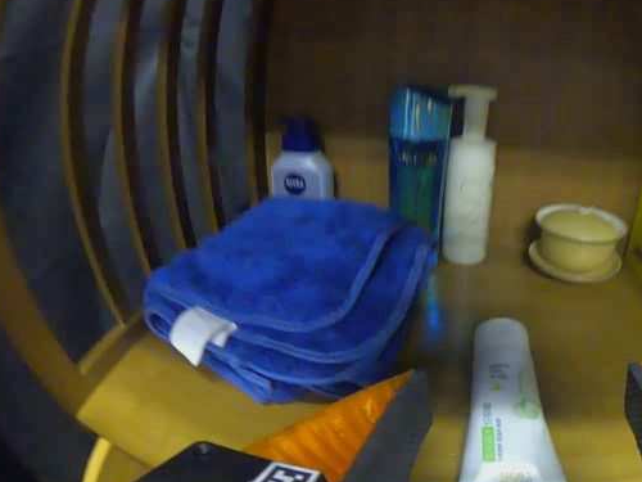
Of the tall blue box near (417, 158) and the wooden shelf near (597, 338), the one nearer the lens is the wooden shelf.
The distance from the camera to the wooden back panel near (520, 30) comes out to thirteen inches.
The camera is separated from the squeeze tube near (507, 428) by seven inches.
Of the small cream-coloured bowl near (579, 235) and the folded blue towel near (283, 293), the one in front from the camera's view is the folded blue towel.
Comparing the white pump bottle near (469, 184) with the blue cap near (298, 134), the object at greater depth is the blue cap.
